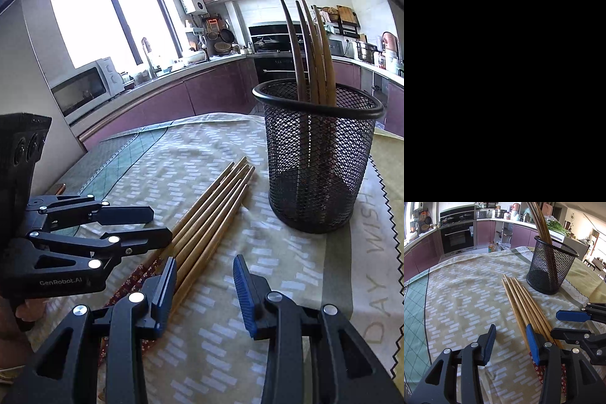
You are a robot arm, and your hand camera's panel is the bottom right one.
### Given the pale yellow-green cloth at (466, 289) and the spot at pixel (509, 381), return the one farther from the camera. Reply in plain English.
The pale yellow-green cloth at (466, 289) is deeper.

### Now find how far the pale yellow-green cloth at (466, 289) is from the round table at (587, 275). Reply in plain English.
Approximately 444 mm.

### What's the depth to the round table at (587, 275)? Reply in plain English.
The camera is 277 mm from the round table at (587, 275).

### depth from camera for the spot at pixel (446, 246)
Reply in plain English.
Maybe 1609 mm.

### What depth would a depth sensor at the camera report for the spot at pixel (520, 378)? Reply in plain English.
It's 90 mm away.

### Does the spot at pixel (521, 279) appear closer to the camera than the spot at pixel (553, 266) in this picture? Return a boolean.
false

### I need to know which of the spot at pixel (513, 322) and the spot at pixel (475, 267) is farther from the camera. Reply in plain English.
Farther: the spot at pixel (475, 267)

### If you measured straight from the spot at pixel (521, 279) to the spot at pixel (509, 381) with a ruler, what would you get? Reply in plain English.
roughly 192 mm

